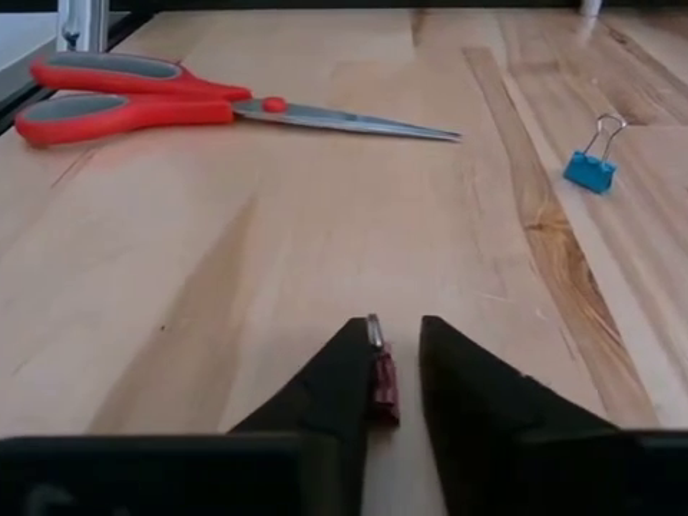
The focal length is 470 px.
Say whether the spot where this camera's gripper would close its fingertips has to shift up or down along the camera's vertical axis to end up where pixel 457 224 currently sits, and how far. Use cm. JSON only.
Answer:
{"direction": "up", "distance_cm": 3.0}

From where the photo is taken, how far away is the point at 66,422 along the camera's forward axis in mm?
102

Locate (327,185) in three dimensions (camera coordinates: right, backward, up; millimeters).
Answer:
(-6, -165, 26)

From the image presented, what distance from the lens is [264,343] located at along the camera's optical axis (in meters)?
0.116

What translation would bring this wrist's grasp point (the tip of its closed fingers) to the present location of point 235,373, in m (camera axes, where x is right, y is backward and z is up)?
(-0.038, -0.001, -0.008)

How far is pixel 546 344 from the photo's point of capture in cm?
11.2

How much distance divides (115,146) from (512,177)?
15.6 cm

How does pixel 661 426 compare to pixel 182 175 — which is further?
pixel 182 175

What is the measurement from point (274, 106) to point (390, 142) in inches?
2.10

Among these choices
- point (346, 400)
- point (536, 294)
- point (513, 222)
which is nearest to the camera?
point (346, 400)

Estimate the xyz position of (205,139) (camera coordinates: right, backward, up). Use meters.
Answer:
(-0.057, -0.193, 0.049)

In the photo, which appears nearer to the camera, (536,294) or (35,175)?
(536,294)

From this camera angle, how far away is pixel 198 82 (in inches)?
8.32

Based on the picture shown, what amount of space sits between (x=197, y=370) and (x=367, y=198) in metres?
0.080

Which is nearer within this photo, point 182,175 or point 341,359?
point 341,359

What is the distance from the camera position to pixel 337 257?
0.451 feet

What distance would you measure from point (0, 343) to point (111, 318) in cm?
2.7

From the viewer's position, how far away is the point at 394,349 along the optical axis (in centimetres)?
11.3

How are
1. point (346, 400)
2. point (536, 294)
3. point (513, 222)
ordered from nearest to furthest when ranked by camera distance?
point (346, 400), point (536, 294), point (513, 222)

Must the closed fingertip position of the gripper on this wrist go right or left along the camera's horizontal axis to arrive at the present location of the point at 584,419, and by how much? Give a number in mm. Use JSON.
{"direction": "right", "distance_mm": 19}

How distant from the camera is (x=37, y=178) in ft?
0.575

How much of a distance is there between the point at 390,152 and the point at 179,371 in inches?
4.41

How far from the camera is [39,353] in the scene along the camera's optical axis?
0.382ft

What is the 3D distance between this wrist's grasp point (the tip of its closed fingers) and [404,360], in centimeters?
0.6

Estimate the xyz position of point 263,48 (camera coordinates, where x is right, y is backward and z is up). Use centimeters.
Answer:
(-4.6, -26.6, 12.0)

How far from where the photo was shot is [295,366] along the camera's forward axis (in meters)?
0.111

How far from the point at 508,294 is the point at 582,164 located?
0.221 feet
